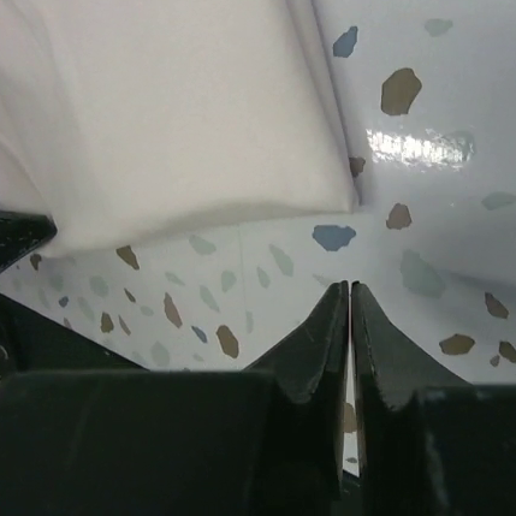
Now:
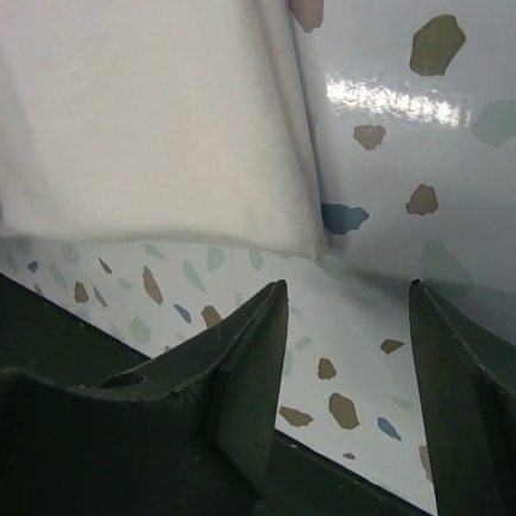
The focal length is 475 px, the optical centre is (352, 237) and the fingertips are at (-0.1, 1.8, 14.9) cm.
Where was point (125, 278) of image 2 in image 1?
[148, 305]
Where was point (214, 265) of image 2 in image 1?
[227, 286]
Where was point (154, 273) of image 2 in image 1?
[174, 298]
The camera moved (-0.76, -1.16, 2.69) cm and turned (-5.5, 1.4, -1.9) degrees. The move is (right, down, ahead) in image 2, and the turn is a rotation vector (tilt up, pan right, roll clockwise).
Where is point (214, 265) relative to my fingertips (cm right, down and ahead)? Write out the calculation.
Match in image 1: (227, 286)
Lens distortion: small
Without the rotation = (227, 286) rotated by (5.5, -1.4, 1.9) degrees = (214, 236)
Shift in y = 236 - 265 = -29 px
Pixels from centre = 236 - 237 = -1 px
Depth = (focal length * move down - pixels from centre * move ahead) / shift = (475 * (-1.16) - (-1) * 2.69) / (-29) = (-551 - (-2.69)) / (-29) = -548.31 / (-29) = 18.9 cm
Right of the camera = (x - centre x) * depth / focal length = (214 - 352) * 18.9 / 475 = -5.5 cm
Down from the camera = (y - centre y) * depth / focal length = (265 - 237) * 18.9 / 475 = 1.1 cm
Offset = (right, down, depth) - fingertips = (-5.5, 1.1, 18.9) - (-0.1, 1.8, 14.9) = (-5.4, -0.7, 4.0) cm
Would closing now pinch that exact spot? no
